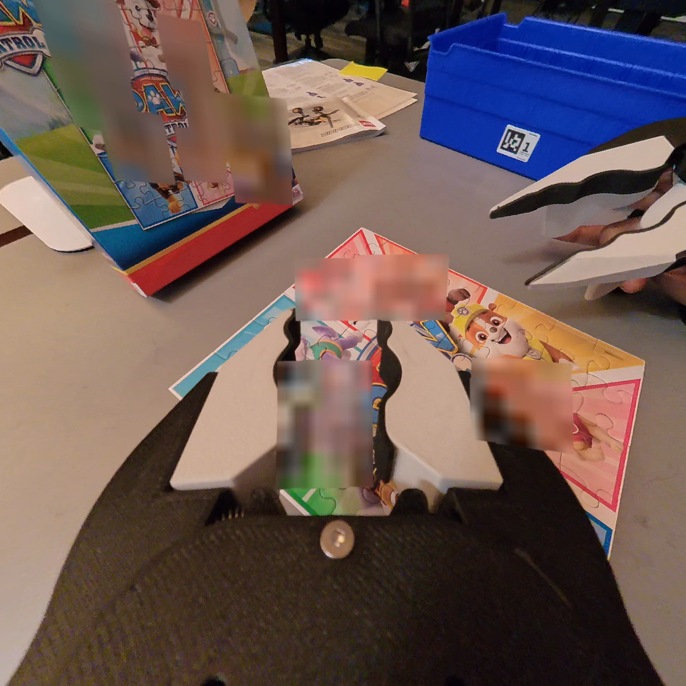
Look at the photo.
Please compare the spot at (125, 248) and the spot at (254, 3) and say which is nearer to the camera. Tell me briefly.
Looks like the spot at (125, 248).
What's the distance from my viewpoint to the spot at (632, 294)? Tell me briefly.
I'd say 25.9 centimeters.
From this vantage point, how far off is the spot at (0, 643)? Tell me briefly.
Depth: 12.9 centimeters.
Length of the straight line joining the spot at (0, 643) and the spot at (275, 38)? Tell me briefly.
roughly 273.2 centimeters
